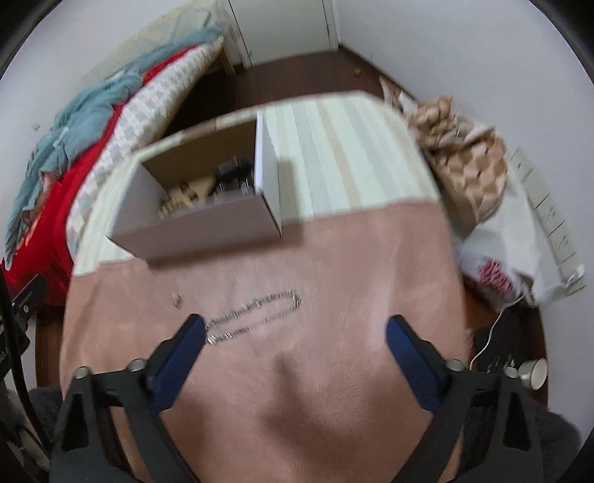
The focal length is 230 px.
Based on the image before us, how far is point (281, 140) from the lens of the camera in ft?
0.98

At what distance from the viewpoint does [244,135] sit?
241 millimetres

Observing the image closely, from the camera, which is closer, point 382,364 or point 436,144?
point 382,364

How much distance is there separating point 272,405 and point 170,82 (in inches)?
42.22

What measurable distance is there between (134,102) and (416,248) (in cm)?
94.1

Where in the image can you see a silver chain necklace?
[256, 313]

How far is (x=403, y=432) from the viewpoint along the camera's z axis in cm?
12.2

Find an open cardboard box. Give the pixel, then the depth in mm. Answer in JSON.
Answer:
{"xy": [200, 223], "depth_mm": 186}

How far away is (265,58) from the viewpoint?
66.80 inches

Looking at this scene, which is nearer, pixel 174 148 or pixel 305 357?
pixel 305 357

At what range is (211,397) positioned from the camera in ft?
0.53

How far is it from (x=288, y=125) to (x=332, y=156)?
100 millimetres

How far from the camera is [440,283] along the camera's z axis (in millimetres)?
176

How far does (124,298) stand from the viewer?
22.6cm

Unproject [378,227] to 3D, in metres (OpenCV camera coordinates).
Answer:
(0.079, -0.014, 0.212)

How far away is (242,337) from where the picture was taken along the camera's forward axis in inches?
7.32

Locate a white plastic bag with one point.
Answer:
[512,252]

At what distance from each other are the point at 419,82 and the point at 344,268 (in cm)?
116.7

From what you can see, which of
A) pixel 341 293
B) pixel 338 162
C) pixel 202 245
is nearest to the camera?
pixel 341 293

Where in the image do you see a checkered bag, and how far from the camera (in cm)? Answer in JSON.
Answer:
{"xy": [467, 164], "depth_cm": 50.1}

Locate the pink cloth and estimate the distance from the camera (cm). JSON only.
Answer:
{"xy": [315, 260], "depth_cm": 20.8}

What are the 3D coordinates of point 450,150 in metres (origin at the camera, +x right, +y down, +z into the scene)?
(0.470, -0.286, 0.546)
